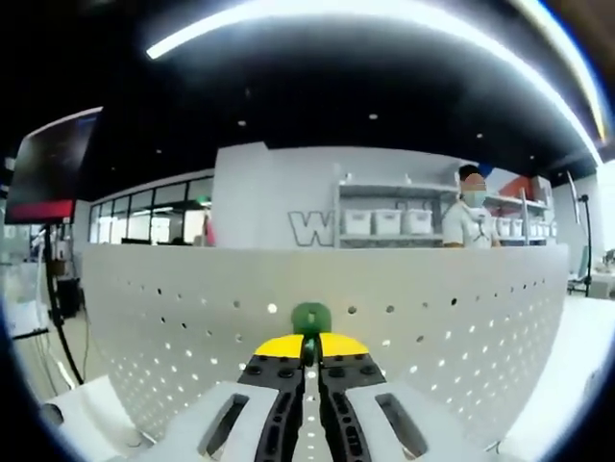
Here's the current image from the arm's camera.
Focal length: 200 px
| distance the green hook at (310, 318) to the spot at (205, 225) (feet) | 9 |
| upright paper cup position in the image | Not in view. |
